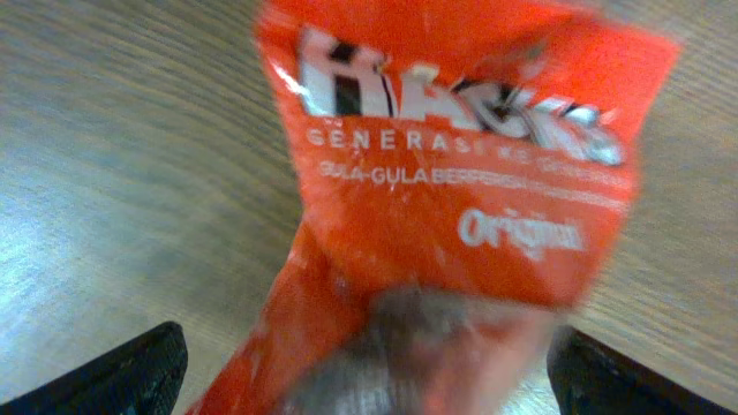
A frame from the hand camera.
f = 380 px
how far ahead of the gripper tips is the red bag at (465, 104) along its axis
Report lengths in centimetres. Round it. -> About 5 cm
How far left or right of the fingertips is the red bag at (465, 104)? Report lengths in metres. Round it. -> Right: 0.03 m
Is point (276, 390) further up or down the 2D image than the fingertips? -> Down
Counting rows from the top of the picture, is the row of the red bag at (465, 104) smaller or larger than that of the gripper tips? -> Smaller
